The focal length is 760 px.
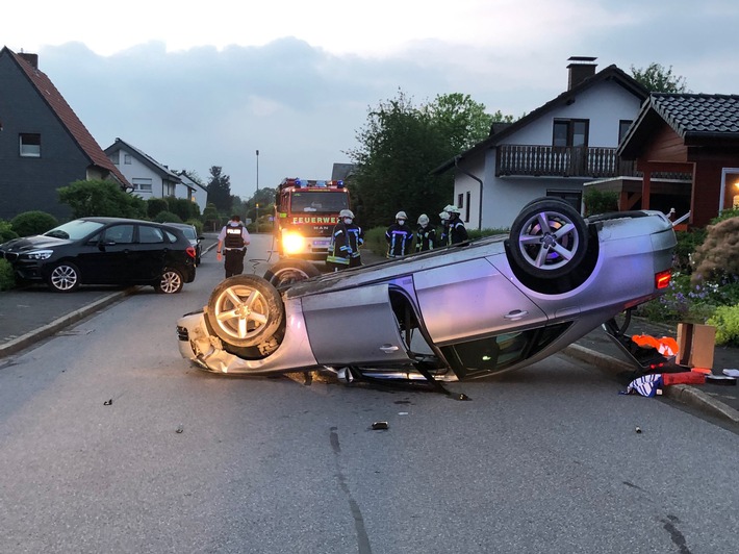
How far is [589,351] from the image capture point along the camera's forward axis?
9.05 m

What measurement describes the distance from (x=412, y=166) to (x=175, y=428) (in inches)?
1296

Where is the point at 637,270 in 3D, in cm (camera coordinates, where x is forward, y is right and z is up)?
(680, 241, 6)

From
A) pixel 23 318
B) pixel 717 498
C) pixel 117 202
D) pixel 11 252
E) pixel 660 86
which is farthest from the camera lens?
pixel 660 86

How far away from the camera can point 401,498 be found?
4.36 meters

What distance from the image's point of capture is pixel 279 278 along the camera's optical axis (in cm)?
840

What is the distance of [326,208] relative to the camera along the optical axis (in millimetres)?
24766

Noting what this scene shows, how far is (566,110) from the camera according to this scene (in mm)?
34312

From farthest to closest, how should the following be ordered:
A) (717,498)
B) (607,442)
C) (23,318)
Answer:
(23,318) → (607,442) → (717,498)

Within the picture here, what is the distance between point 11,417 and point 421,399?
136 inches

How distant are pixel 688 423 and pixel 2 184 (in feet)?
127

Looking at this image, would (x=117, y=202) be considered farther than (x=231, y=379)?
Yes

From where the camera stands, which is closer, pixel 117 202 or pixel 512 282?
pixel 512 282

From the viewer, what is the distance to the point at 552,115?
3422 cm

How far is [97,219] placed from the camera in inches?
645

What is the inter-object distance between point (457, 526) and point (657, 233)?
409cm

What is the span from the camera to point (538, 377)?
7961 millimetres

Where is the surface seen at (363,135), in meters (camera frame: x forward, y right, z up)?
(39.31, -0.30, 7.34)

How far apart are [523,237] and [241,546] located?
4029mm

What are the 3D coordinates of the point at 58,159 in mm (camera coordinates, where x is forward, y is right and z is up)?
(38375, -15778, 5947)

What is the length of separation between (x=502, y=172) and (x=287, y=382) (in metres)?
27.1

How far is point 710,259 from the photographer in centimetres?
1207
